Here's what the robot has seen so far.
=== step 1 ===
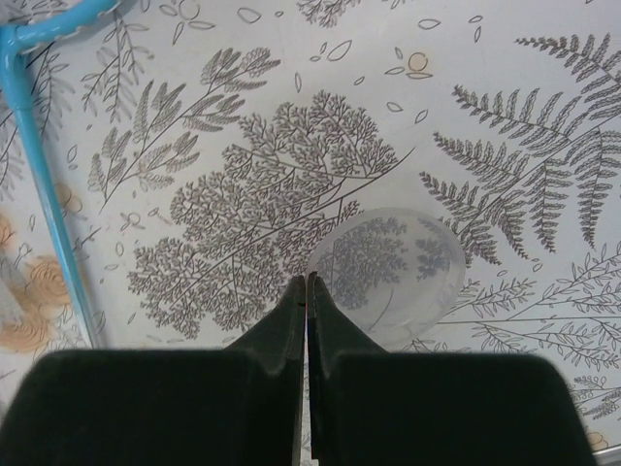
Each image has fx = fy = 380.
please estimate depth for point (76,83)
164 mm
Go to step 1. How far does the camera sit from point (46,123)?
170 mm
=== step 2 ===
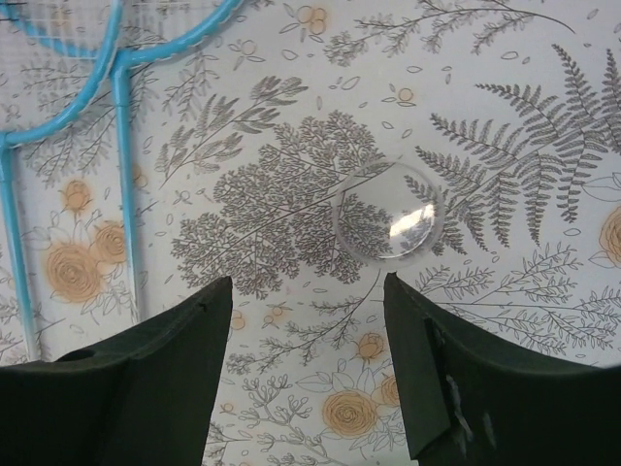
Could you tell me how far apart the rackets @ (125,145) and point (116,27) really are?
65 mm
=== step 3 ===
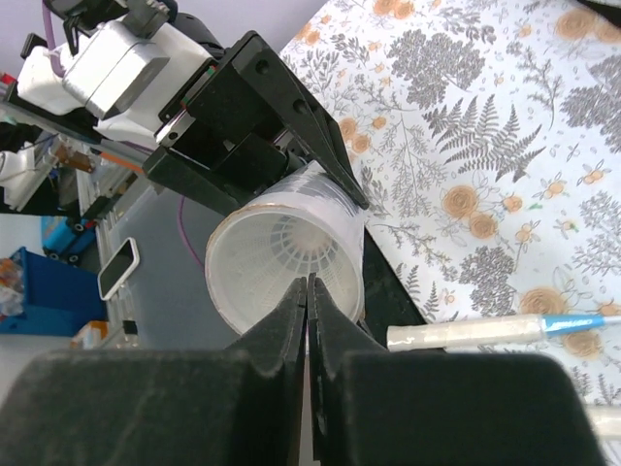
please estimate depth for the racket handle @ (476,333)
388 mm
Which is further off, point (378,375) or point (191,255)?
point (191,255)
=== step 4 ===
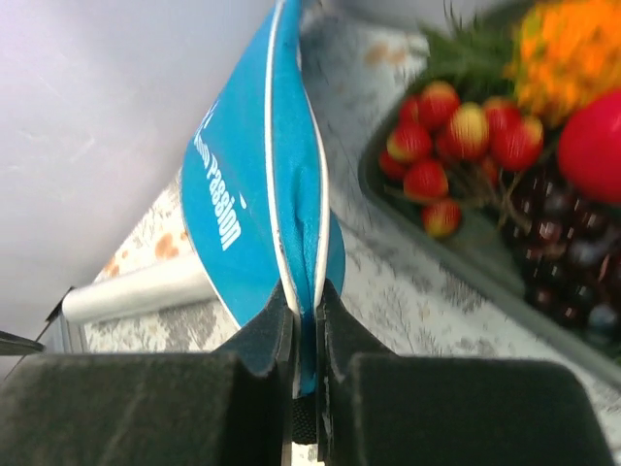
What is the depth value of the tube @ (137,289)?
538 mm
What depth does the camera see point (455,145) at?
308 mm
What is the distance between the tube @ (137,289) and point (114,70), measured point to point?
356 mm
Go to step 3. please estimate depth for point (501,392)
32 mm
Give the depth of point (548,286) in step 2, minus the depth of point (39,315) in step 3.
-1695 mm
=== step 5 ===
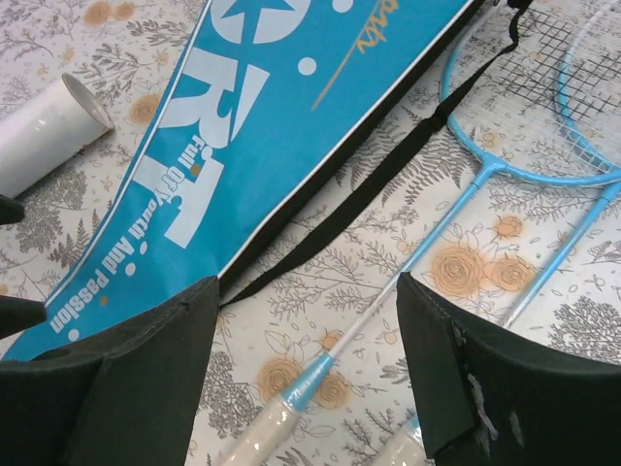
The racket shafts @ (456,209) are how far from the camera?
314 mm
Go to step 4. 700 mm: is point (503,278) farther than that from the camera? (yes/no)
no
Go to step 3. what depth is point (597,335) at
351 mm
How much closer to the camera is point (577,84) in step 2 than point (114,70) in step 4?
399 mm
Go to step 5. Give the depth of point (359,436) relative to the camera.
292 mm
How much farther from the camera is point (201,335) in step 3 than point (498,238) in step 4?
317 mm
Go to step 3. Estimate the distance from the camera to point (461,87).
490 mm
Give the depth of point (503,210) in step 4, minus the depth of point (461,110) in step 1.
133 mm
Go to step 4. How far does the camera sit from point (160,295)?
537 mm
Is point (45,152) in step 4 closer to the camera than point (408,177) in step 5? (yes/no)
no
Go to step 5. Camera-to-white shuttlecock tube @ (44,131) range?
374 mm
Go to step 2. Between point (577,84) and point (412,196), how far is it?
107 mm
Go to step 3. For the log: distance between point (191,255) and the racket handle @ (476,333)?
520 mm
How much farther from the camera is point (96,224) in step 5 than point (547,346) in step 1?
193 mm
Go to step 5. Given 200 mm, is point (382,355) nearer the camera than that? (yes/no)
no
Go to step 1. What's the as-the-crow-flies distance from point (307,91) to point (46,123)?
119 mm
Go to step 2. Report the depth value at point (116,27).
203 mm
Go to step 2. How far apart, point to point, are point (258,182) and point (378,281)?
99 mm
